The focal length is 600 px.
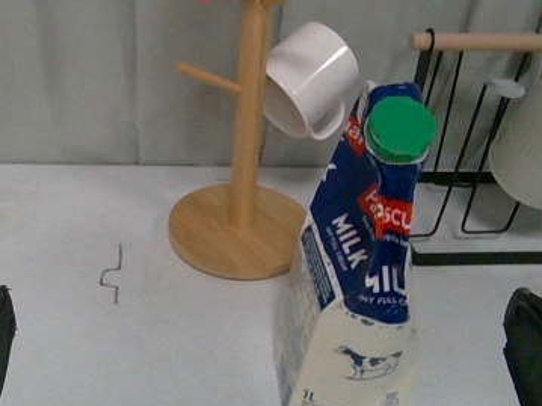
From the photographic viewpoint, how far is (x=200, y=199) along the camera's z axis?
55.8cm

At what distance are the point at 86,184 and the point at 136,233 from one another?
96 millimetres

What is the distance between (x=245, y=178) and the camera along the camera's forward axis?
50.0 cm

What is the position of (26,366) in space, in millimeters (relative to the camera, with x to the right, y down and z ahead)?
(-168, 112, 402)

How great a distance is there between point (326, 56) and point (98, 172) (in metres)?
0.271

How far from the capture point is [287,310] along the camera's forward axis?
397 mm

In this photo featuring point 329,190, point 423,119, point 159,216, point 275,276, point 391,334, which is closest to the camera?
point 423,119

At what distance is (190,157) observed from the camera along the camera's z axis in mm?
621

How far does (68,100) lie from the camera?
550 mm

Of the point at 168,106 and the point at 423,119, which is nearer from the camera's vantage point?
the point at 423,119

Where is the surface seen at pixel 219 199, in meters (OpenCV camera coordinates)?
(-0.048, -0.003, 0.560)

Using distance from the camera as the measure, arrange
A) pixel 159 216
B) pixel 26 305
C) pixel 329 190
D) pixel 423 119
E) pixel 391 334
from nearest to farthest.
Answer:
pixel 423 119
pixel 391 334
pixel 329 190
pixel 26 305
pixel 159 216

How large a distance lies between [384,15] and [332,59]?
86 mm

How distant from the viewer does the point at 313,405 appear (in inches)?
14.93

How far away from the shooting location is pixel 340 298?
33.0 centimetres

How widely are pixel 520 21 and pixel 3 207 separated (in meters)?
0.499

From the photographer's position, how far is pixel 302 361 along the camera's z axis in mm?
359

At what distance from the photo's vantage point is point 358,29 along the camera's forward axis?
0.533 metres

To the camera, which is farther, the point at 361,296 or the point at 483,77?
the point at 483,77

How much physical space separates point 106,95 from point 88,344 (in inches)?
9.48

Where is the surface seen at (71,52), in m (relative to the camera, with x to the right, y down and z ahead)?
(-0.178, -0.135, 0.517)

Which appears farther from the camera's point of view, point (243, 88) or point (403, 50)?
point (403, 50)

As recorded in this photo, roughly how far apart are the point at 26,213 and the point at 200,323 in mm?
210
